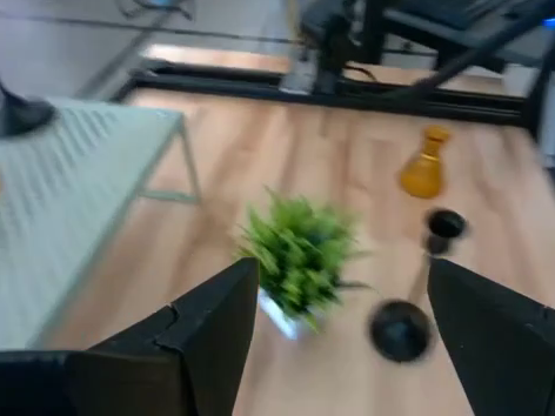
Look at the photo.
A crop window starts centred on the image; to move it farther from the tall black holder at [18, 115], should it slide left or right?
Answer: right
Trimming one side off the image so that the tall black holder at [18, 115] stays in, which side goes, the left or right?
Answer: right
